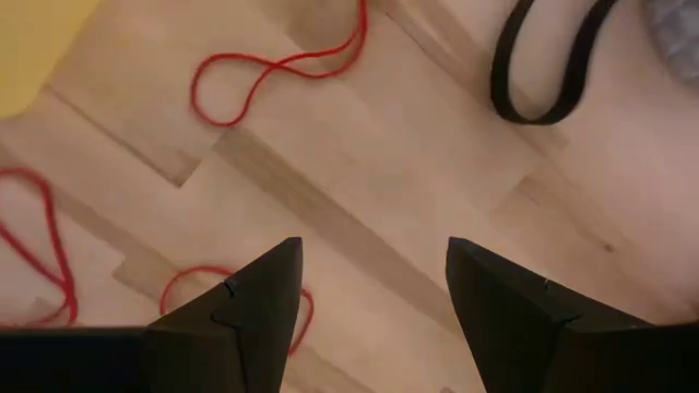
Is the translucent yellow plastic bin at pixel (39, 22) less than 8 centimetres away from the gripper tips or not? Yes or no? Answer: No
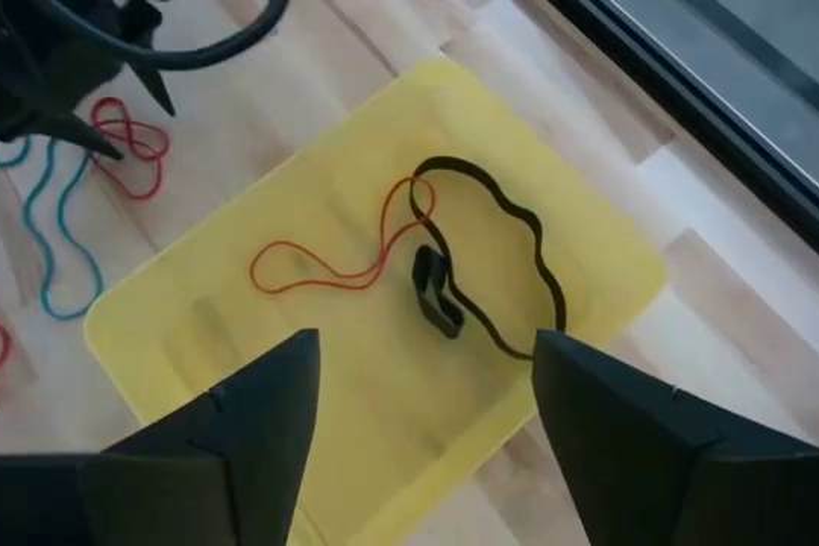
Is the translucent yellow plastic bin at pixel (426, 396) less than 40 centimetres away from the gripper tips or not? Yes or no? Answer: Yes
